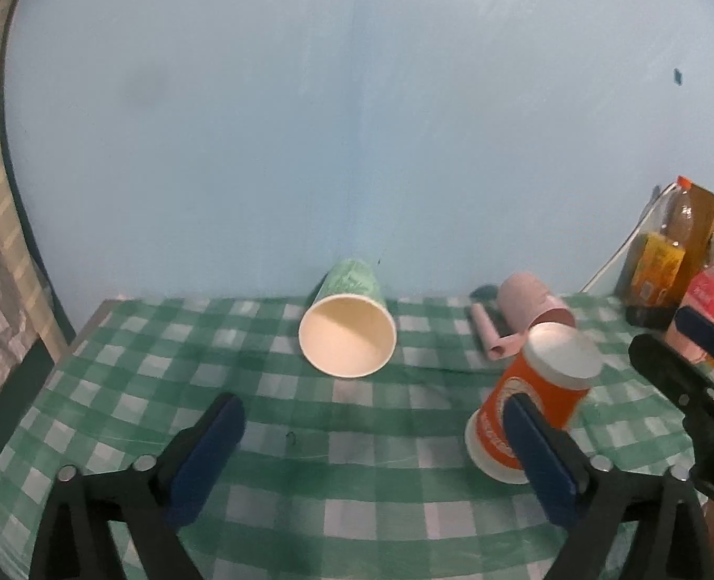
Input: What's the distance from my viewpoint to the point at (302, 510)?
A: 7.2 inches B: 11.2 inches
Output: A
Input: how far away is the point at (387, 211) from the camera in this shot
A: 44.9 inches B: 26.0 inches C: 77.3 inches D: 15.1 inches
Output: D
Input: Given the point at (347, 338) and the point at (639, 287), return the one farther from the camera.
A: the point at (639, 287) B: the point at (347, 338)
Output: A
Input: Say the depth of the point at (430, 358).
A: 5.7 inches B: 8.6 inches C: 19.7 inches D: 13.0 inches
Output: D
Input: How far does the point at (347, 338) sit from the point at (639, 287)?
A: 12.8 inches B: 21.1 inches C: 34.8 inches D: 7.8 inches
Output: B
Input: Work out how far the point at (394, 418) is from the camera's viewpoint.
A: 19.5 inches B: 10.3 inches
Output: B
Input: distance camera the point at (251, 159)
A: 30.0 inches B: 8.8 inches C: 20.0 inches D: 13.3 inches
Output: D
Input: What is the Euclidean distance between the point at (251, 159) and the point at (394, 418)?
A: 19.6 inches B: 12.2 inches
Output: B
